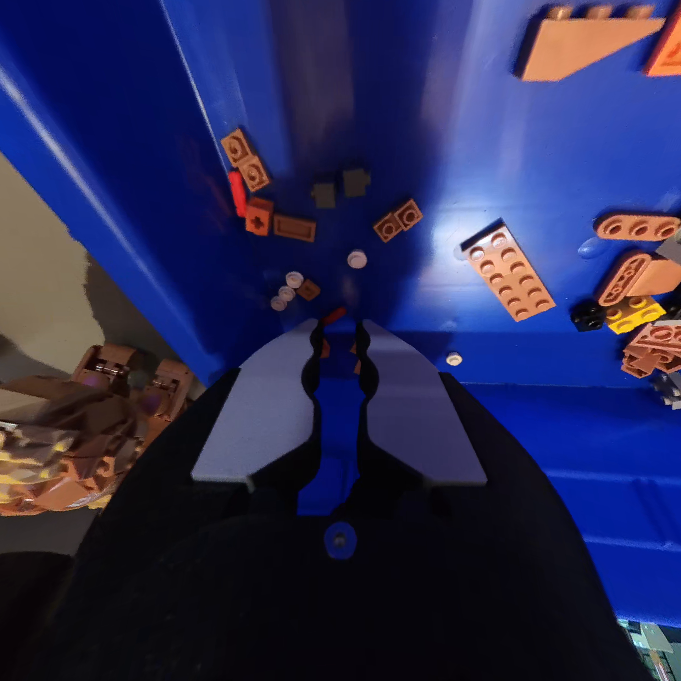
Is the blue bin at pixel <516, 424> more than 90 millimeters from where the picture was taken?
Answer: yes
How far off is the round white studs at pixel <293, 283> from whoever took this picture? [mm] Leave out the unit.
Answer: 126
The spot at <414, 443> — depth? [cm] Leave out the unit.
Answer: 7.2
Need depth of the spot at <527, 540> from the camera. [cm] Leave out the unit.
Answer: 5.4
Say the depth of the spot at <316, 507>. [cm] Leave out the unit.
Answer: 14.3
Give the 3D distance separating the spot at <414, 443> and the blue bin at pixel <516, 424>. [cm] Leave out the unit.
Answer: 11.6
